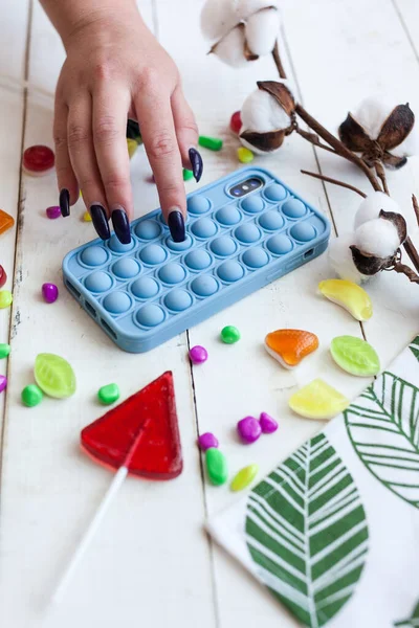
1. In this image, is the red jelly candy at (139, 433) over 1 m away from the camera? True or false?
False
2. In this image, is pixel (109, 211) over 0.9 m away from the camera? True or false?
False
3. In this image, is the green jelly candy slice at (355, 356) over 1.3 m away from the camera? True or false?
False
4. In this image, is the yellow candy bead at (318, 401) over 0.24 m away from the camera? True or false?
True
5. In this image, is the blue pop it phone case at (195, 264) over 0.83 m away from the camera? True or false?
False
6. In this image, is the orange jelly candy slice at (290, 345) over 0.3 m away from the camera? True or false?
True
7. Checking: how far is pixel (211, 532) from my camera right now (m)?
0.485
